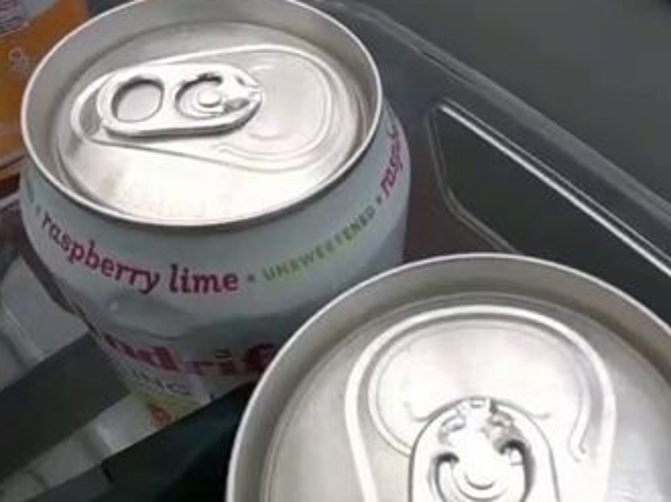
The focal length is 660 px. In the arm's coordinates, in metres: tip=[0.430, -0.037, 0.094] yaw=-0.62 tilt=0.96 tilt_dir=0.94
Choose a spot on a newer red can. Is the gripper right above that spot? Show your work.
Newer red can: pixel (486, 456)
Going straight down, the gripper lands at: (475, 404)
Gap right in the picture ≈ -0.002 m
Gap up in the picture ≈ -0.018 m
Picture right, in the arm's axes = (cos(yaw), sin(yaw)) = (cos(-0.62), sin(-0.62)) = (0.814, -0.581)
Picture up, in the arm's axes = (-sin(yaw), cos(yaw)) = (0.581, 0.814)
Move = gap right * picture right + gap up * picture up = -0.002 * (0.814, -0.581) + (-0.018) * (0.581, 0.814) = (-0.012, -0.013) m
Target = tip + move = (0.430, -0.037) + (-0.012, -0.013) = (0.418, -0.050) m
Distance to move = sqrt((-0.012)^2 + (-0.013)^2) = 0.018 m
Lined up (within 0.02 m)? 0.018 < 0.02, so yes
